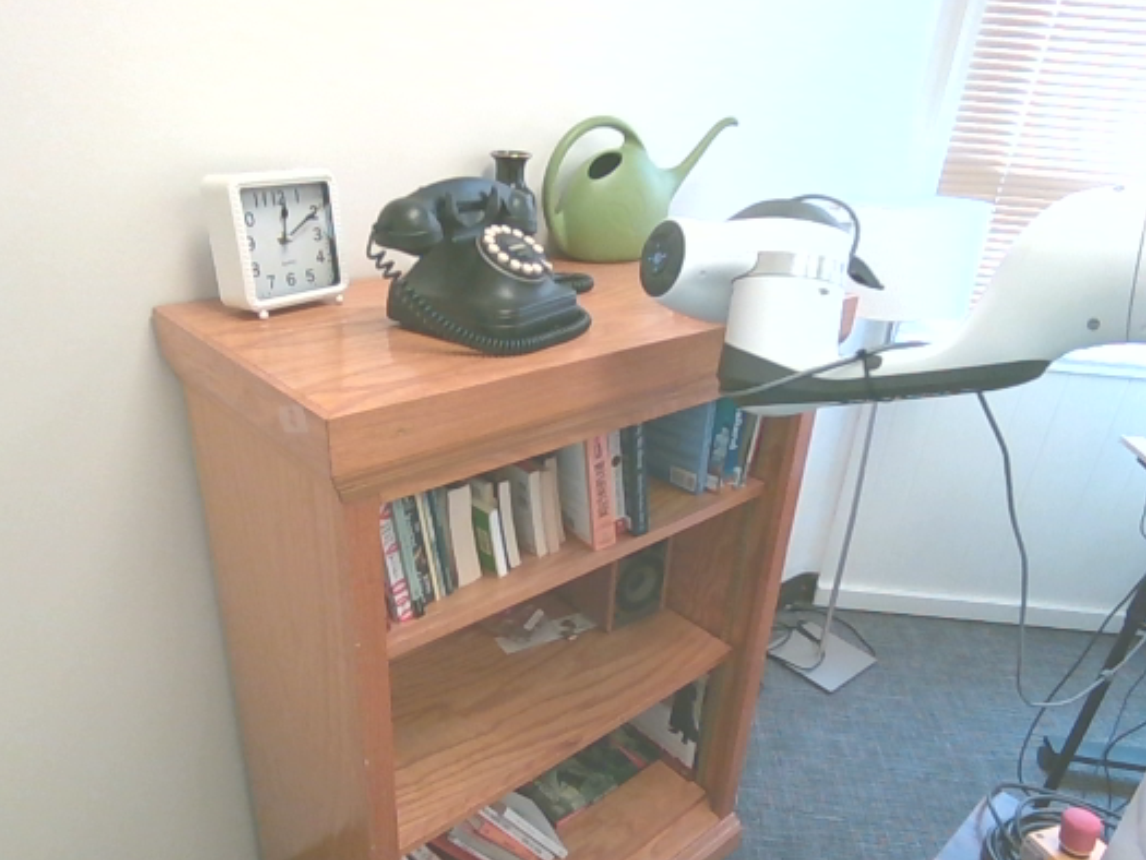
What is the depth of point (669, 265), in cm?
78.2
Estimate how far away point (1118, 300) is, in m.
0.596
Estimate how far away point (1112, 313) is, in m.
0.604
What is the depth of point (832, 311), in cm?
74.3
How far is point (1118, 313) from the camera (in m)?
0.602
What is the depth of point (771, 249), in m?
0.738
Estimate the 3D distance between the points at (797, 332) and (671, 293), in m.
0.120
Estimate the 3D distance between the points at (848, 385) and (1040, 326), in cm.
14.2
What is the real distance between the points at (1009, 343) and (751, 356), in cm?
19.5
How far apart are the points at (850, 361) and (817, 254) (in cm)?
9.4
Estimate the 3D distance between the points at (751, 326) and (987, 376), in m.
0.189
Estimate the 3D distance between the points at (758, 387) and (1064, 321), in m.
0.226
